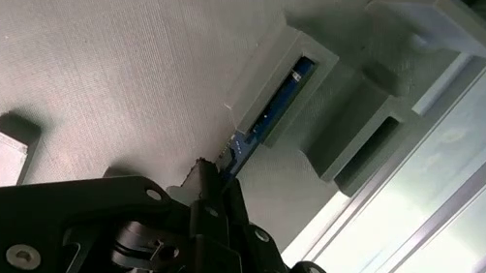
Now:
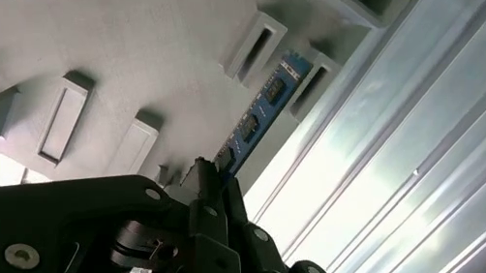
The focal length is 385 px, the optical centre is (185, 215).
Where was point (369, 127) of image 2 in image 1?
[440, 190]
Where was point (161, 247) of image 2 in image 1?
moved
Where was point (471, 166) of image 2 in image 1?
out of view
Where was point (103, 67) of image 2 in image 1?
[51, 108]
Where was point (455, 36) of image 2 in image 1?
out of view
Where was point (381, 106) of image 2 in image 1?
[462, 162]
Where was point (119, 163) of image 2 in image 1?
hidden
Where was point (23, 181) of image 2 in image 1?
out of view
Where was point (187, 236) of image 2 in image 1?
on the gripper
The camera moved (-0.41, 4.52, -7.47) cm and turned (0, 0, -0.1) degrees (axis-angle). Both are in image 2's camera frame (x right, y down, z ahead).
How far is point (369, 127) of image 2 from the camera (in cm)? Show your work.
Match in image 1: (440, 190)
Lens distortion: small
With the camera's turn undone = (440, 190) rotated by (0, 0, 0.1) degrees = (440, 190)
Disparity in x = 440 - 369 = 71 px
Pixels from centre = 440 - 185 = 255 px
Depth = (focal length * move right - pixels from centre * move ahead) / disparity = (385 * (-0.41) - 255 * (-7.47)) / 71 = (-157.85 - (-1904.85)) / 71 = 1747 / 71 = 24.6 cm
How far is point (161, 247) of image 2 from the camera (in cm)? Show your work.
Match in image 1: it moved, so can't triangulate
Estimated depth ~ 11.4 cm
